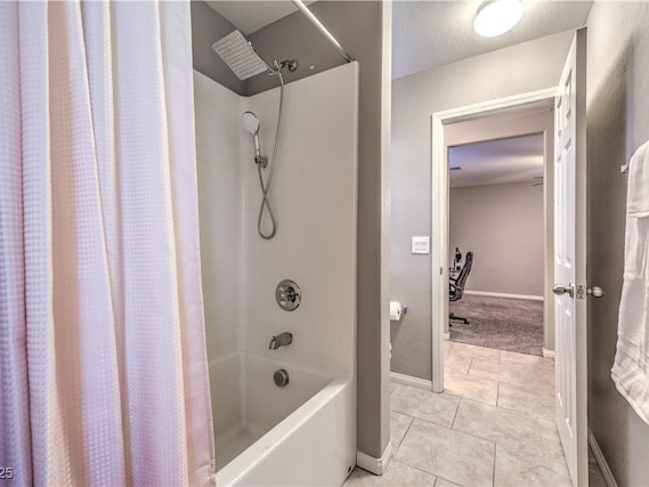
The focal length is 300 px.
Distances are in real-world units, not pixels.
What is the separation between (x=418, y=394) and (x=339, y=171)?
5.77 ft

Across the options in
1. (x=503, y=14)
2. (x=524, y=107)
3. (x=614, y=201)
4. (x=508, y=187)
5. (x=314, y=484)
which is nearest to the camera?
(x=314, y=484)

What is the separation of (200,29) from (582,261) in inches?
87.0

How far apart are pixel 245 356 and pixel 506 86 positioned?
8.05ft

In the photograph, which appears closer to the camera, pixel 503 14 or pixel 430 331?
pixel 503 14

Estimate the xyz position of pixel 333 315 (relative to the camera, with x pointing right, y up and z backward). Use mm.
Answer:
(43, -369, -1538)

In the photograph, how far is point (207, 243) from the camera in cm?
167

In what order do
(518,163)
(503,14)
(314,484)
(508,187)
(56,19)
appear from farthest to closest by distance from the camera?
(508,187) → (518,163) → (503,14) → (314,484) → (56,19)

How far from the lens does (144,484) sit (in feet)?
1.91

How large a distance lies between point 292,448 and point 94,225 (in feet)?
3.19

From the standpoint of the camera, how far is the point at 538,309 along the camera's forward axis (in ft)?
16.7

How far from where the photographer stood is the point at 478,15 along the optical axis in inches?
66.6

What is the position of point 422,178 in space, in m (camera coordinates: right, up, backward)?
(0.74, 0.50, -2.32)

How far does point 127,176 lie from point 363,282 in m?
1.15

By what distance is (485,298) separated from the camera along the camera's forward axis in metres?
6.26

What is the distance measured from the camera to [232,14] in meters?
1.75

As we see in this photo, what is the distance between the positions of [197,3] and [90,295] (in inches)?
72.8

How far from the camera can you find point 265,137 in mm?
1769

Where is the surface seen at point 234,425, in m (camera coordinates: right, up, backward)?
(-0.51, -1.03, -1.67)

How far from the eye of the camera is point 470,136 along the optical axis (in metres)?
3.22

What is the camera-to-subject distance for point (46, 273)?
17.3 inches

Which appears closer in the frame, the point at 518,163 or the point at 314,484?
the point at 314,484

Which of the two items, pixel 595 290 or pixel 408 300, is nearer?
pixel 595 290
